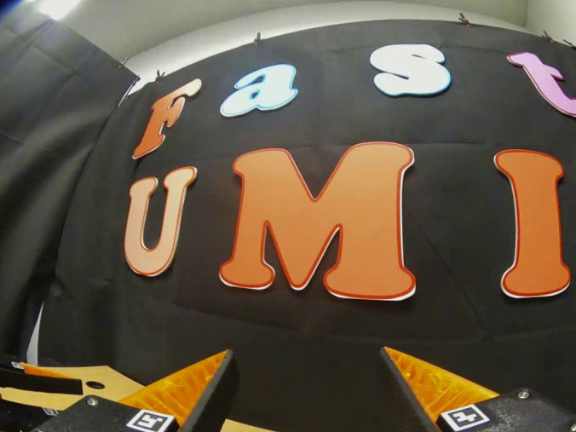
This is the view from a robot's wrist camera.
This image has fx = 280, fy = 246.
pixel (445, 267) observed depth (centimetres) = 34
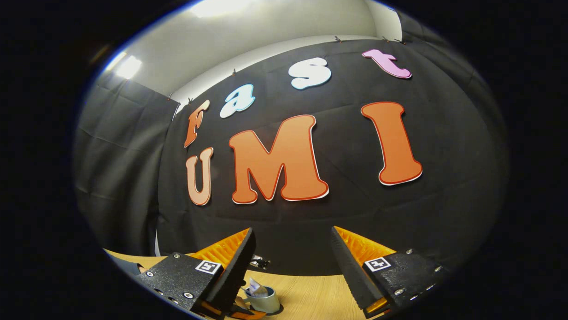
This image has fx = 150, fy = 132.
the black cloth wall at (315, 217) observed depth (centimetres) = 38
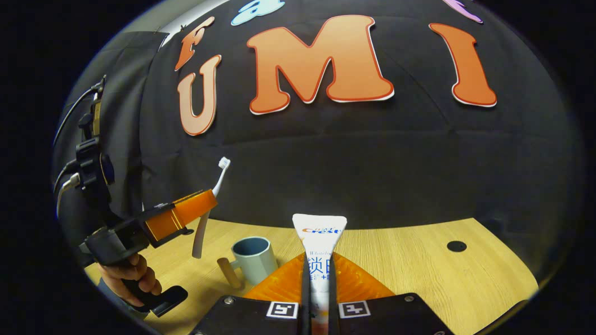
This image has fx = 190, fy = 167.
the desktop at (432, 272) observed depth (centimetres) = 21
